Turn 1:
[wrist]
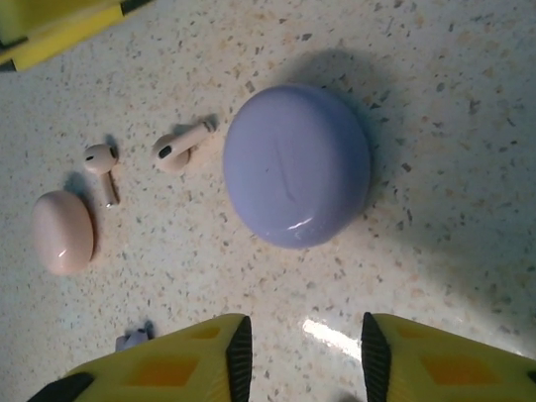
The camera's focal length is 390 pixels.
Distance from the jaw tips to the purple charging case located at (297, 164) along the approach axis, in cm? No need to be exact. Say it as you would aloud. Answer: three centimetres
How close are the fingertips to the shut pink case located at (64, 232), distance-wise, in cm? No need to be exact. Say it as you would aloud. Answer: seventeen centimetres
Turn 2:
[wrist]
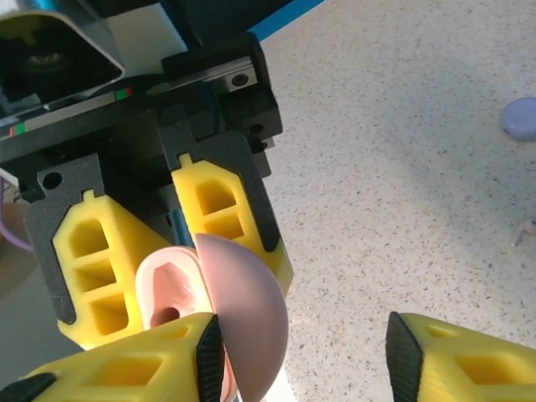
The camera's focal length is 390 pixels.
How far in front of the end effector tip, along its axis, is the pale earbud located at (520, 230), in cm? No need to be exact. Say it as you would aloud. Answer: twenty-three centimetres
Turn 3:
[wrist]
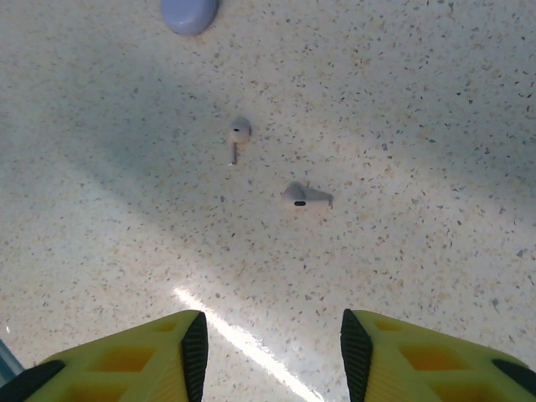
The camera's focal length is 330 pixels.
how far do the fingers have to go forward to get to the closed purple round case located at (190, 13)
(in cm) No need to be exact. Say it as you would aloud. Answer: twenty-three centimetres
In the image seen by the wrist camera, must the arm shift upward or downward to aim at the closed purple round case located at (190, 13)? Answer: up
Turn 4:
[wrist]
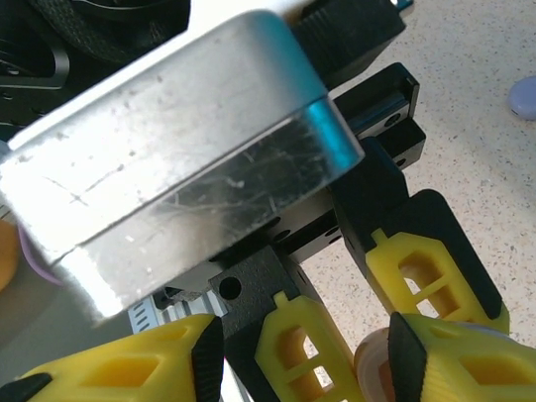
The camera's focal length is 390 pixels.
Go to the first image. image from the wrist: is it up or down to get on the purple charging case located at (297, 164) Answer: up
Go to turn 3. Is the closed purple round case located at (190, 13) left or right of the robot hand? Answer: left
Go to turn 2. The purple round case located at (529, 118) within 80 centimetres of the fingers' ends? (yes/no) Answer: yes
